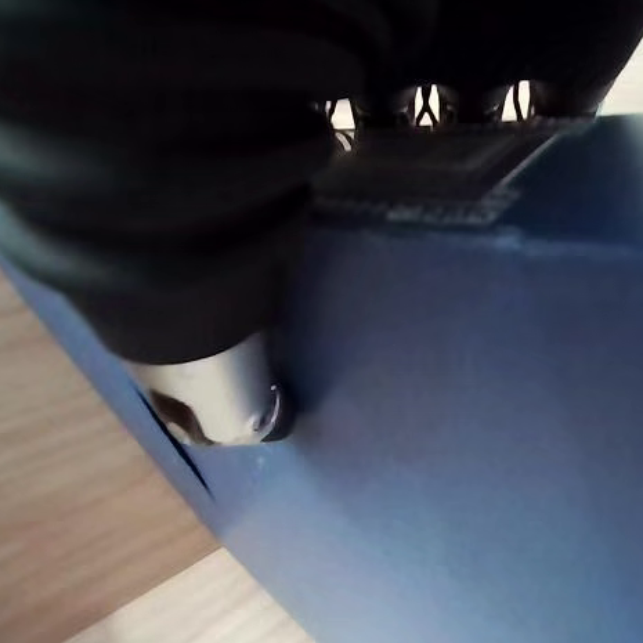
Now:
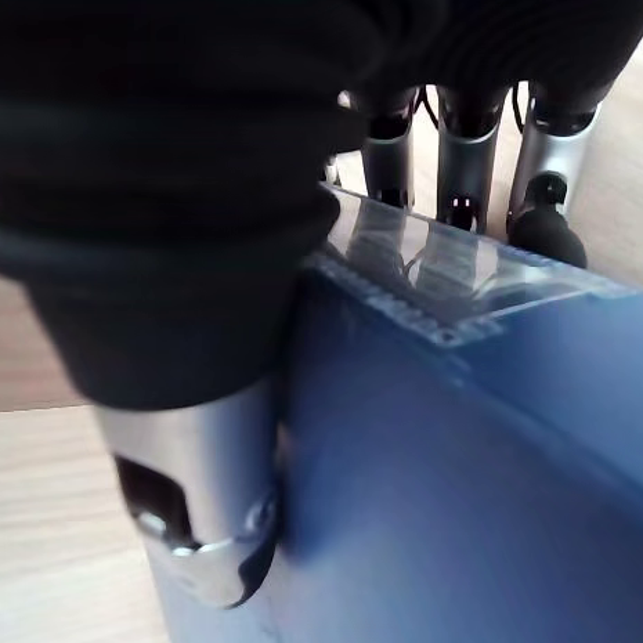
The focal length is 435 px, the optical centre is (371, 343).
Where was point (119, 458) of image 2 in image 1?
on the gripper
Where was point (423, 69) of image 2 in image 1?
on the gripper
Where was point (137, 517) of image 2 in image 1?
on the gripper
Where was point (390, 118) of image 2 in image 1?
on the gripper
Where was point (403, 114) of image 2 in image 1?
on the gripper
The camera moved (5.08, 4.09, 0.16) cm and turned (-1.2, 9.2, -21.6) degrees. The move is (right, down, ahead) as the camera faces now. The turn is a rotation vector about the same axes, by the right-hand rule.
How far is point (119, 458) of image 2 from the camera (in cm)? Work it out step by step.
In image 1: it moves with the camera, so can't triangulate
Depth ≈ 7.1 cm
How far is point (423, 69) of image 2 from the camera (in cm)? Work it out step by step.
In image 1: it moves with the camera, so can't triangulate
Depth ≈ 8.7 cm
